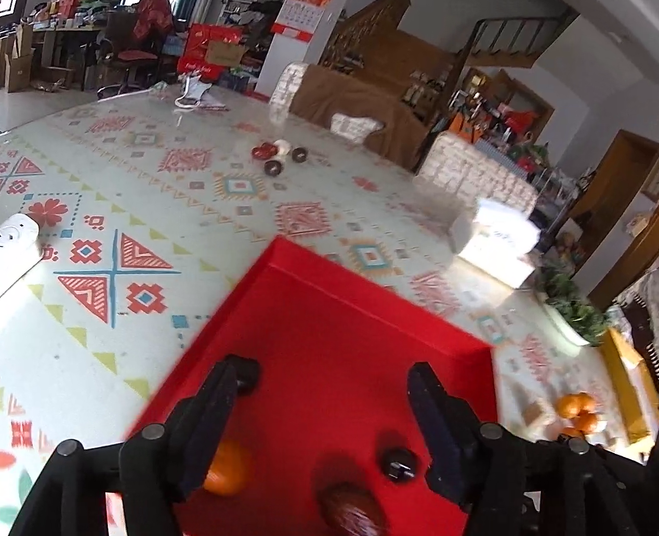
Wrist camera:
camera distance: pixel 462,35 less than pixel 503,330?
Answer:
No
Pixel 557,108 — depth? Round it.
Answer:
11 ft
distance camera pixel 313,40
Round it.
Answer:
7 ft
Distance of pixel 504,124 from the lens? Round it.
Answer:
9 ft
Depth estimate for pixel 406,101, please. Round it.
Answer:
10 ft
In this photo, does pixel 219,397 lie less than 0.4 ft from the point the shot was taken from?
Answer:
Yes
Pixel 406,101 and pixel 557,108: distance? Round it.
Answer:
9 ft
